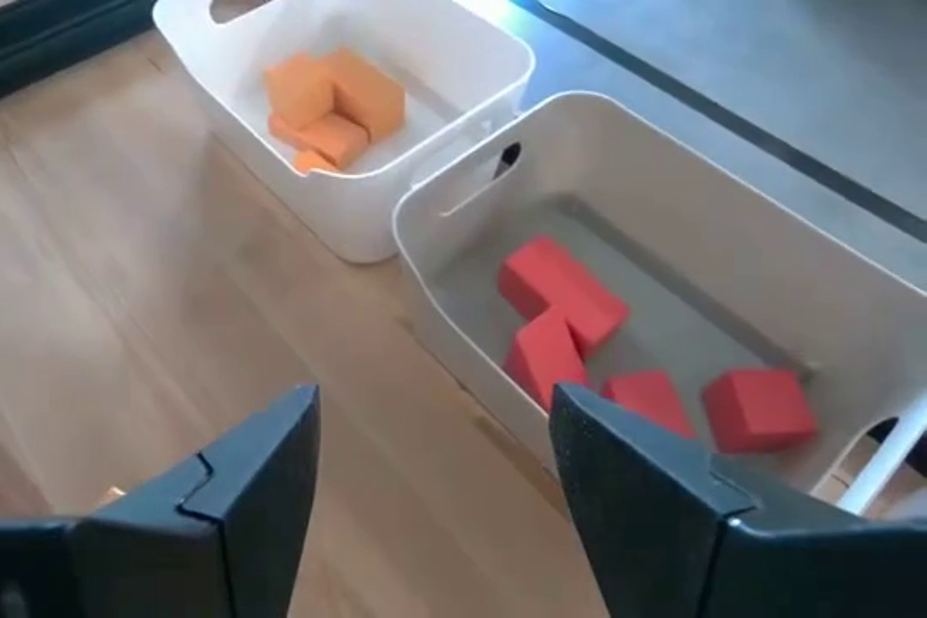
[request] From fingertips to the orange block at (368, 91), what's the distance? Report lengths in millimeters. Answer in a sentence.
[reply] The distance from the fingertips to the orange block at (368, 91) is 295 millimeters.
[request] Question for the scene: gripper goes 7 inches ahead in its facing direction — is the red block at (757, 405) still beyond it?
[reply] no
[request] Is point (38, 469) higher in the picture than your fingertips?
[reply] No.
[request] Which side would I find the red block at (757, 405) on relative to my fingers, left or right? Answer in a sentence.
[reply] Compared with the jaws, the red block at (757, 405) is off to the right.
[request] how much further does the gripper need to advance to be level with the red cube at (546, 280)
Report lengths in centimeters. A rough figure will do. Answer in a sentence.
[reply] Only counting the approach direction, the red cube at (546, 280) is forward of the fingertip plane by 17 centimeters.
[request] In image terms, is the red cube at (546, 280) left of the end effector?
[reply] no
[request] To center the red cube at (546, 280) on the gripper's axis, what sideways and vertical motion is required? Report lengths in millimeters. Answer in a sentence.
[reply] The in-plane displacement from the gripper axis to the red cube at (546, 280) amounts to 69 millimeters to the right and 29 millimeters down.
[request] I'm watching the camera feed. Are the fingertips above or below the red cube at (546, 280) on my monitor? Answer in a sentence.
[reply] In the photo, the fingertips are below the red cube at (546, 280).
